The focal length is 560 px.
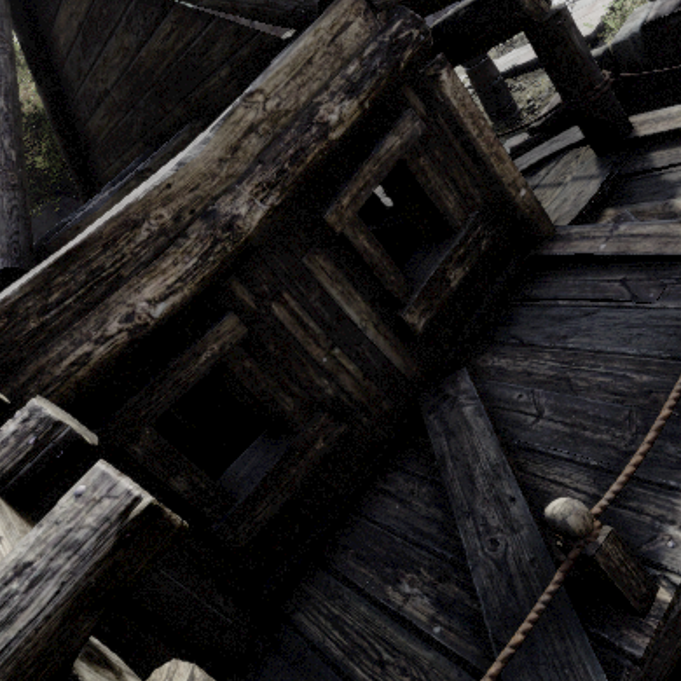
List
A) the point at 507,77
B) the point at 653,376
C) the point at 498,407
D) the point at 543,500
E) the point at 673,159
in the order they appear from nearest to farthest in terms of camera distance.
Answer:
the point at 543,500 < the point at 653,376 < the point at 498,407 < the point at 673,159 < the point at 507,77

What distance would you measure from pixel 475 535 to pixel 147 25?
6188 mm

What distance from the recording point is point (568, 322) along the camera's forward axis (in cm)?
519

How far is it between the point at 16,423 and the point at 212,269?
7.21ft

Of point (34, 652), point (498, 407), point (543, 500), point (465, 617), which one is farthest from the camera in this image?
point (498, 407)

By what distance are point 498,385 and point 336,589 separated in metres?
2.15

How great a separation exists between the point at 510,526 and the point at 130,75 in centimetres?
694

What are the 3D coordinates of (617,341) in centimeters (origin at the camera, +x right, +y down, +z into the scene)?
(212, 3, 472)

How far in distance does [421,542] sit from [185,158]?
3.26m

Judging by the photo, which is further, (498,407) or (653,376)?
(498,407)

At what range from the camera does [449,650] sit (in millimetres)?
3385

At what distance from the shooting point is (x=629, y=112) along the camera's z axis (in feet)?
29.3

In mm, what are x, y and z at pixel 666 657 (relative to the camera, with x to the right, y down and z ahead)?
(1642, 1638, 3005)

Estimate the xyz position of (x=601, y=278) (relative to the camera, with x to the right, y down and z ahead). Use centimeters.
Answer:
(226, -52, 539)

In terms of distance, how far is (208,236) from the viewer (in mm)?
3941

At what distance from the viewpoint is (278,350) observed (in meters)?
4.43

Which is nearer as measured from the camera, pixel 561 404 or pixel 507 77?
pixel 561 404

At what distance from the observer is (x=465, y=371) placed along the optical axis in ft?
16.7

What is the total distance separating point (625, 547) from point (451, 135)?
3783mm

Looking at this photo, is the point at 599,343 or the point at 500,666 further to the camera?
the point at 599,343

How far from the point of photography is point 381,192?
11.0 m

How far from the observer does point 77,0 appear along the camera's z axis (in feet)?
22.2

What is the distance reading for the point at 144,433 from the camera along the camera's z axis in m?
3.76
